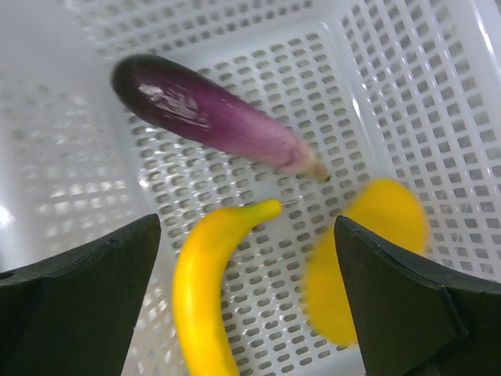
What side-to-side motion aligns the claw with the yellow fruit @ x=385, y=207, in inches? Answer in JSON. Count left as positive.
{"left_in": -4.0}
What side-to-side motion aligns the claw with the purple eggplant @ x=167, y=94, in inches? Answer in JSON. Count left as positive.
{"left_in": 2.1}
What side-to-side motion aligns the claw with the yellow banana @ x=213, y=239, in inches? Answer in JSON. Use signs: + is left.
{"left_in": 1.0}
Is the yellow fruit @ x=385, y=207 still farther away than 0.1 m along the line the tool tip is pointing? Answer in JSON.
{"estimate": false}
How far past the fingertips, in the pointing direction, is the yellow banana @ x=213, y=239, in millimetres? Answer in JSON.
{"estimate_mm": 27}
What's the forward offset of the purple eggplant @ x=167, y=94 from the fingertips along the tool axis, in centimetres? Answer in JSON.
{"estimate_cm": 8.9}
